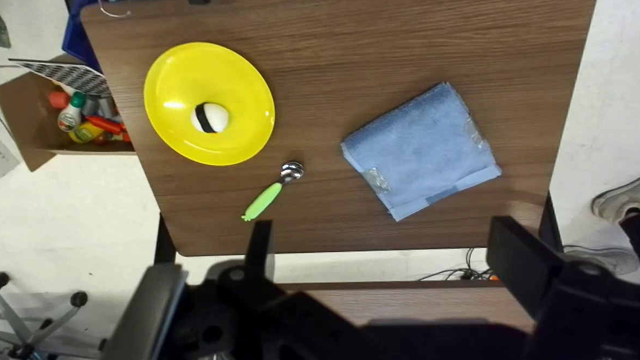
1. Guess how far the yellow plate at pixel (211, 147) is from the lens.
about 626mm
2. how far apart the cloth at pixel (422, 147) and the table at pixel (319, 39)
about 209mm
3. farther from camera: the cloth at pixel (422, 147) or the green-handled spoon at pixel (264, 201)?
the green-handled spoon
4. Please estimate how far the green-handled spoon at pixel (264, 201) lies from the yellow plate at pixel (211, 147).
about 126mm
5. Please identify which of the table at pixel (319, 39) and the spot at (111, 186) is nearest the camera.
the table at pixel (319, 39)
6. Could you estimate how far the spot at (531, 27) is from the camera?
about 497mm
